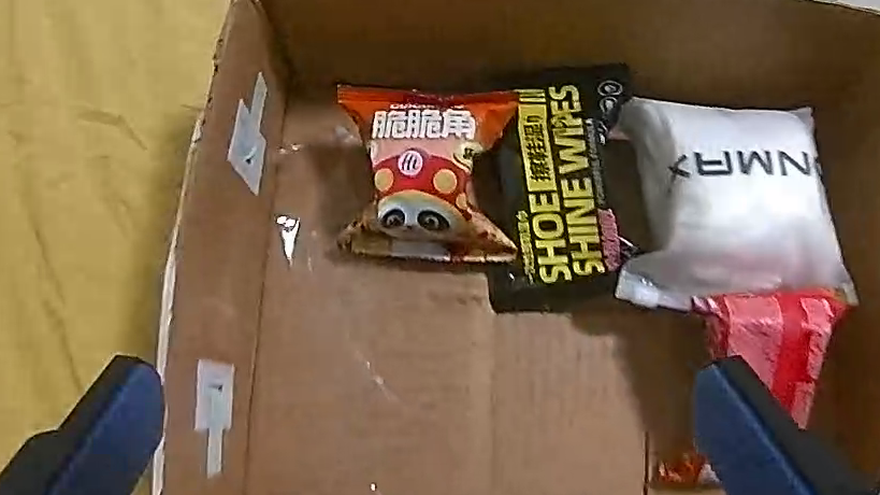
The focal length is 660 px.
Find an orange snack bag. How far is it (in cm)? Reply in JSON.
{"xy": [422, 140], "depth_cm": 30.0}
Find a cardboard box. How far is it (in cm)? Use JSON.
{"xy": [369, 441], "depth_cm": 30.2}
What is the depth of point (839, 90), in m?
0.331
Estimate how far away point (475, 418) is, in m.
0.308
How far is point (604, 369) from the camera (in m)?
0.319
